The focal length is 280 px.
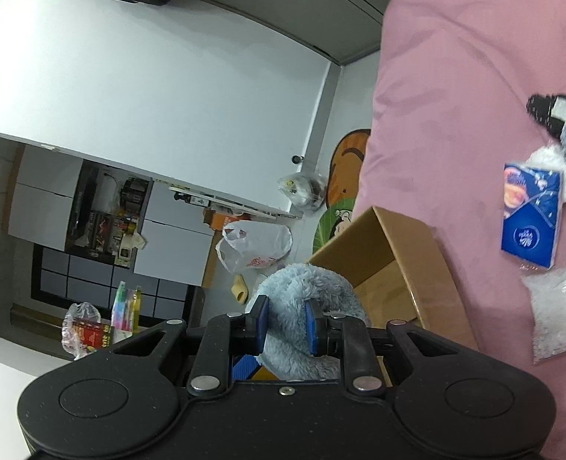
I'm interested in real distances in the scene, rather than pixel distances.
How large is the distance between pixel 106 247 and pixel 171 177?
1853 mm

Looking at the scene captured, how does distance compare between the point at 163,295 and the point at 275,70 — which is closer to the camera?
the point at 275,70

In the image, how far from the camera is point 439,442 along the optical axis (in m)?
0.033

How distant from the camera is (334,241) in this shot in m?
0.240

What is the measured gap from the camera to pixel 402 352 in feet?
0.228

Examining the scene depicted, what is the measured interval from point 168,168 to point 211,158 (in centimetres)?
19.6

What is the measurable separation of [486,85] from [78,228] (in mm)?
2912

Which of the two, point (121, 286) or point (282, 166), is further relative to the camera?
point (282, 166)

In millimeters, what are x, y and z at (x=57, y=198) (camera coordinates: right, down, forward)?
(-1994, -292, 1839)

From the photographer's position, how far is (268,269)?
152.9 cm

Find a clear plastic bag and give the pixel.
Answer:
(553, 311)

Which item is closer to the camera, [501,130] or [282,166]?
[501,130]

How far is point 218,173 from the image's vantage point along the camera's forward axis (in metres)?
1.195

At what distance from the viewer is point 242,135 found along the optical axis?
1215mm

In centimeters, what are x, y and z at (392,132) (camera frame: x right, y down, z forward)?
(14.3, -12.8, 32.7)

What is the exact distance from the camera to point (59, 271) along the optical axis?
2.221 metres

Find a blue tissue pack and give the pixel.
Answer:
(531, 219)

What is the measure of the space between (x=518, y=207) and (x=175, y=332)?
0.743 ft

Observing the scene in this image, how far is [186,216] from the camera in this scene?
2.291 m
